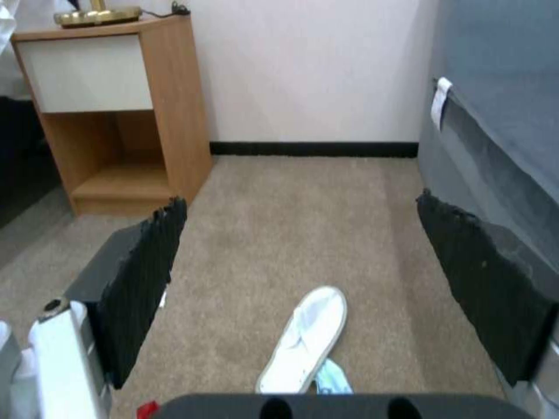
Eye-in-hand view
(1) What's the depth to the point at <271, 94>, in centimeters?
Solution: 111.7 centimeters
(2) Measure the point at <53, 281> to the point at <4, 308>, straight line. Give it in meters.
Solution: 0.101 meters
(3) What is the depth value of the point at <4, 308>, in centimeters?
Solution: 70.7 centimeters
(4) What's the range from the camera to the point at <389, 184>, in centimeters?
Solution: 101.0 centimeters
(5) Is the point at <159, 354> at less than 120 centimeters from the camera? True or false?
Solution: true
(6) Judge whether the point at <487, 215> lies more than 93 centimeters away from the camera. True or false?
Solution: false
